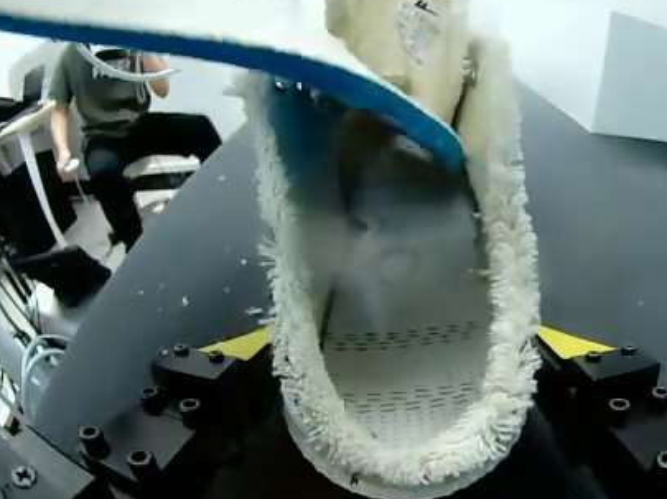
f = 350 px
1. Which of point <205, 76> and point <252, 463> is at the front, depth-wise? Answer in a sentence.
Depth-wise, of point <205, 76> and point <252, 463>, the nearer is point <252, 463>.
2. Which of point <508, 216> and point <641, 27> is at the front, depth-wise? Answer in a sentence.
Depth-wise, of point <508, 216> and point <641, 27>, the nearer is point <508, 216>.
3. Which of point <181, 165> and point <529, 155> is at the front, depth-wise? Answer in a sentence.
Depth-wise, of point <181, 165> and point <529, 155>, the nearer is point <529, 155>.
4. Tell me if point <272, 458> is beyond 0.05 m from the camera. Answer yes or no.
Yes
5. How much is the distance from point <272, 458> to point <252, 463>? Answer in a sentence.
Measured in 3D, the distance from point <272, 458> to point <252, 463> is 0.007 m.
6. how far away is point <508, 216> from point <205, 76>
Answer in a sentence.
A string stretched from point <205, 76> to point <508, 216> would measure 1.690 m.
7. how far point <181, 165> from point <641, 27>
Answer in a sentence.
Point <181, 165> and point <641, 27> are 1.973 m apart.
